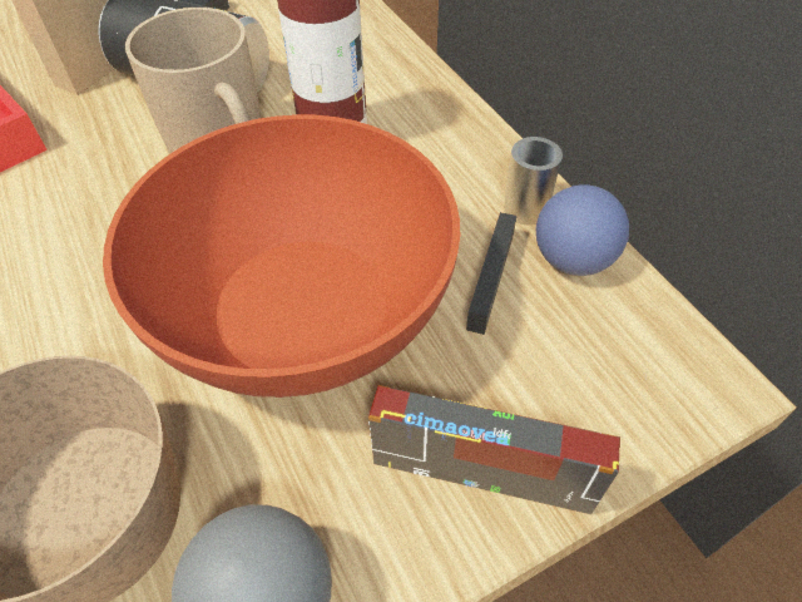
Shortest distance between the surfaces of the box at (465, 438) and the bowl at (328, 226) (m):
0.009 m
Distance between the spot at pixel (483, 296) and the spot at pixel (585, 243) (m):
0.068 m
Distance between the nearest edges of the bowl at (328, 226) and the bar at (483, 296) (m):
0.026 m
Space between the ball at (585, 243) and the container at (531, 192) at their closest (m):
0.010 m
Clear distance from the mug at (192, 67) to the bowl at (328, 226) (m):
0.014 m
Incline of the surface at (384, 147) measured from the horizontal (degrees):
84°
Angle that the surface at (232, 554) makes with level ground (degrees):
9°
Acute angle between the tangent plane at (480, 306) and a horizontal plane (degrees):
1°
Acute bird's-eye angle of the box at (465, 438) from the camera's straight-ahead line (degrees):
75°
